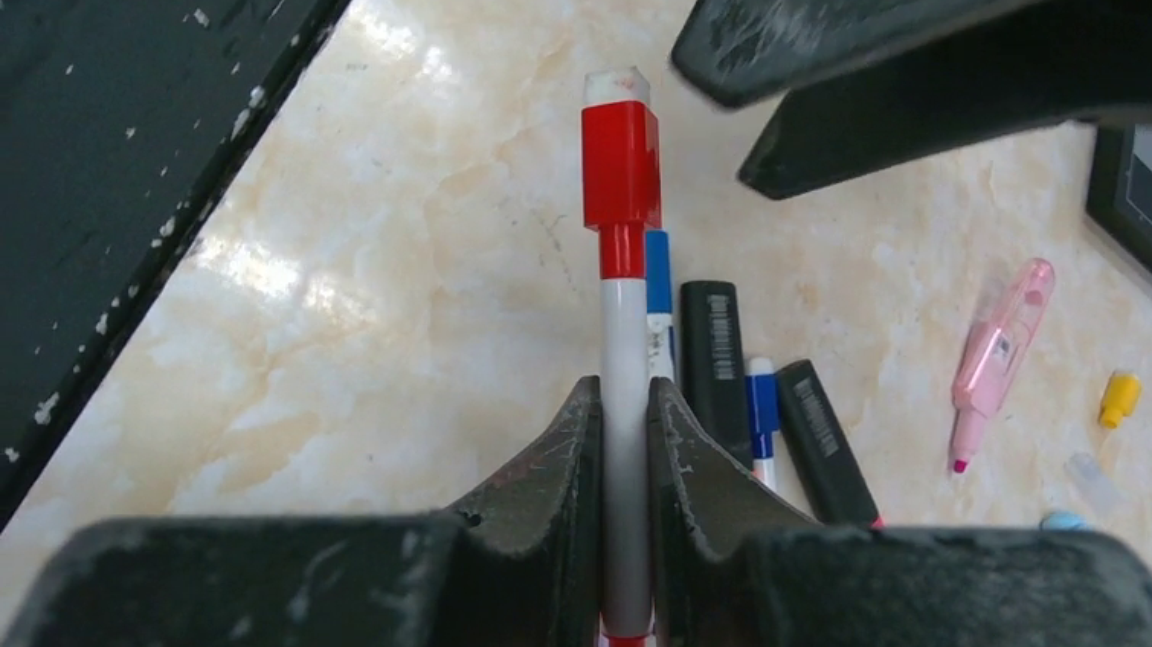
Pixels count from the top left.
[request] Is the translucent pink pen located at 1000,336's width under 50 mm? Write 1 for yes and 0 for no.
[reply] 1
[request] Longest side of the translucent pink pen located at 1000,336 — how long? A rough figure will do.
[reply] approximately 10 cm
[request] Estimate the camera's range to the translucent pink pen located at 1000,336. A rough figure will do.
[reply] approximately 33 cm
